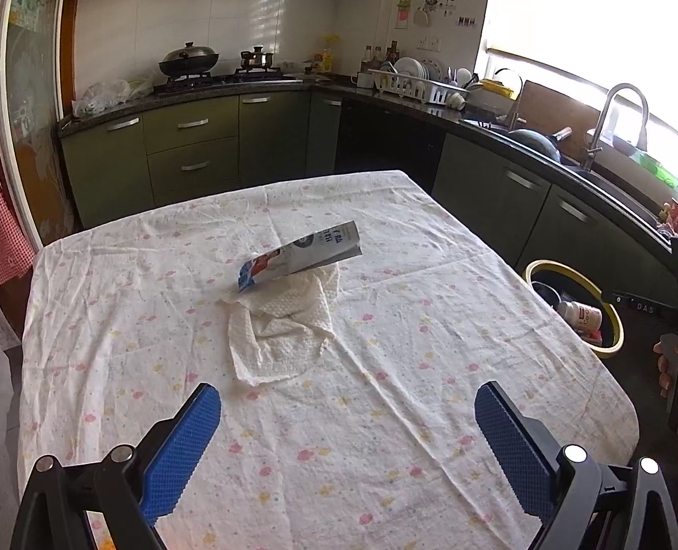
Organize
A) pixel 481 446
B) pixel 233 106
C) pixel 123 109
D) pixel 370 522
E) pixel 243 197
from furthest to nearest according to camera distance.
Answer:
pixel 233 106 → pixel 123 109 → pixel 243 197 → pixel 481 446 → pixel 370 522

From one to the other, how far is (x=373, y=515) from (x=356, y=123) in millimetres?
1403

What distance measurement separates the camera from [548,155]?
0.833 metres

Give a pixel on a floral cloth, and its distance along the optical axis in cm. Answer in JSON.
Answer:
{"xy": [347, 476], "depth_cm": 17.7}

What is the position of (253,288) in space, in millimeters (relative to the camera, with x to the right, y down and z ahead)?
(-81, 12, 292)

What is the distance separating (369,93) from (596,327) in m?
1.289

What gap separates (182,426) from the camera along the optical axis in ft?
0.255

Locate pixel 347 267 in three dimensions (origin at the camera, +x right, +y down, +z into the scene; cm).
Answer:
(1.0, -0.8, 35.1)

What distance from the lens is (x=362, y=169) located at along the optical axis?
1.359m

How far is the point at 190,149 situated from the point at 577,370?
5.174ft

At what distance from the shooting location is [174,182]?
1331 mm

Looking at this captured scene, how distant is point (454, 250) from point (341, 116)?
1.186 m

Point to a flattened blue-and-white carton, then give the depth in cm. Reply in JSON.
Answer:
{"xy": [306, 259], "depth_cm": 29.5}

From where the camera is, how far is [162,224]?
14.20 inches

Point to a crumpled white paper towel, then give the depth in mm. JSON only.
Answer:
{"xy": [286, 333], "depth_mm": 266}

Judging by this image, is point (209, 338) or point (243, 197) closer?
point (209, 338)

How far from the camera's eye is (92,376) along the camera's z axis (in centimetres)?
19.9

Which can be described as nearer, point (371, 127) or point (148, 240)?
point (148, 240)

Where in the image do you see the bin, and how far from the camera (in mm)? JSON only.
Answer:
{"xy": [536, 271], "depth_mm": 505}

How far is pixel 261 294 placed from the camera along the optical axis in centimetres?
28.7

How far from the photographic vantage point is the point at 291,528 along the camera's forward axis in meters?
0.145
